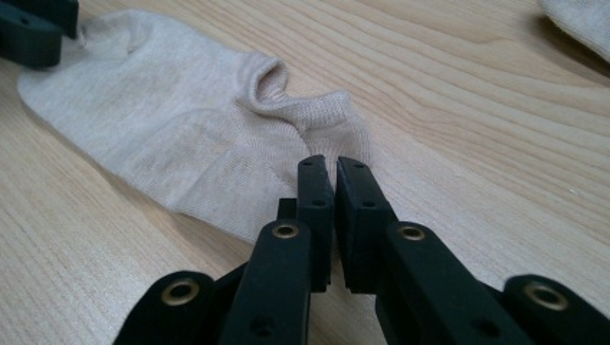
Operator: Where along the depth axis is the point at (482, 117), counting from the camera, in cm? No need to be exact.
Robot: 13
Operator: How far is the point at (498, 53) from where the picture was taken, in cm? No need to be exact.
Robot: 15
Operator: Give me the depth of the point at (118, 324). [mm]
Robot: 96
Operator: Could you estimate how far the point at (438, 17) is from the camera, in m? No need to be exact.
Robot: 0.17
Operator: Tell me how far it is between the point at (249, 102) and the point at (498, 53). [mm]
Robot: 124
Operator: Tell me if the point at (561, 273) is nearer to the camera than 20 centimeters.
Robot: Yes
